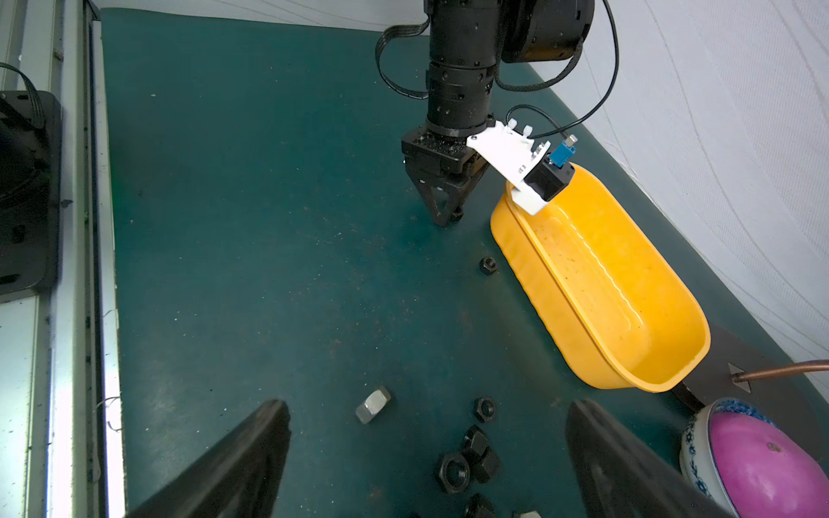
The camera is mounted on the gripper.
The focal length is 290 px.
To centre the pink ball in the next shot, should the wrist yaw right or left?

right

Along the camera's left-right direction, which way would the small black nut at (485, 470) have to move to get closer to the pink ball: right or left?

right

